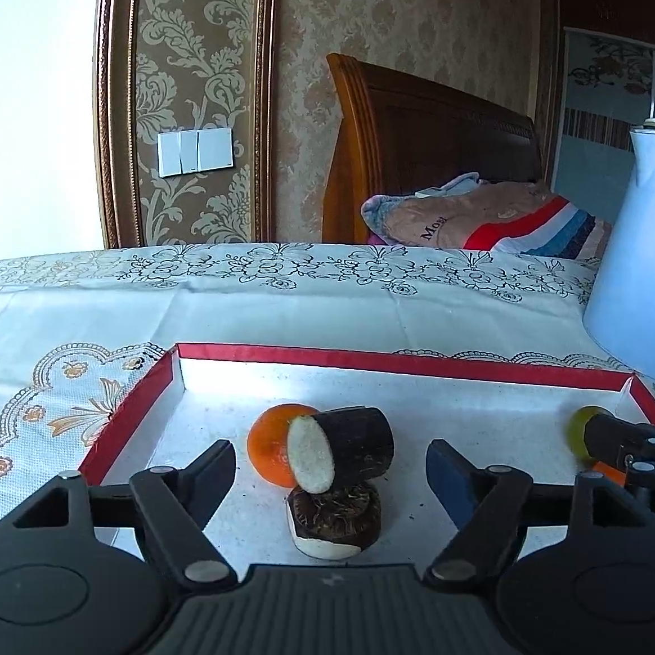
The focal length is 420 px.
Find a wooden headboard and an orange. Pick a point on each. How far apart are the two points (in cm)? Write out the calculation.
Wooden headboard: pixel (409, 133), depth ~ 117.2 cm
Orange: pixel (265, 443), depth ~ 19.2 cm
Difference in the image plane ~ 75.5 cm
Depth difference = 117.2 - 19.2 = 98.0 cm
Total distance = sqrt(difference in the image plane**2 + depth difference**2) = sqrt(75.5**2 + 98.0**2) = 123.7 cm
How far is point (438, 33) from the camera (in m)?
1.25
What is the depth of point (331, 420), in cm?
16.2
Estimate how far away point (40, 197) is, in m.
0.60
